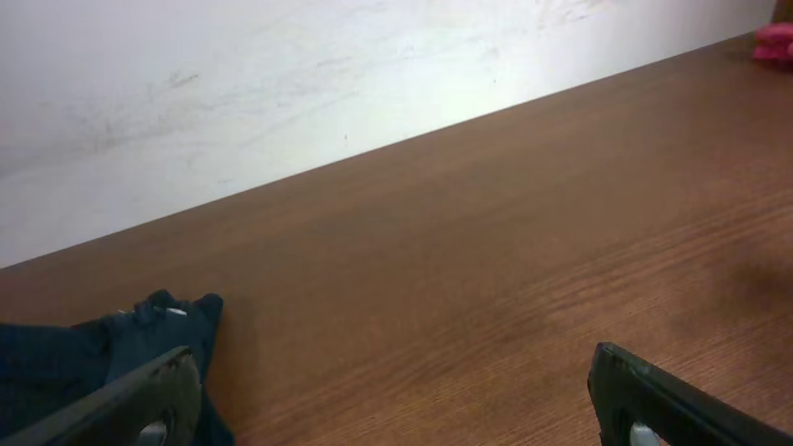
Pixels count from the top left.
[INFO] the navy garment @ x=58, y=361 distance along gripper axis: 0.160 metres.
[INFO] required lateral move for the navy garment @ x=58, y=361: Left.
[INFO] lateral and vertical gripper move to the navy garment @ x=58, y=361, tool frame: Left: 0.264 metres, then down: 0.161 metres.
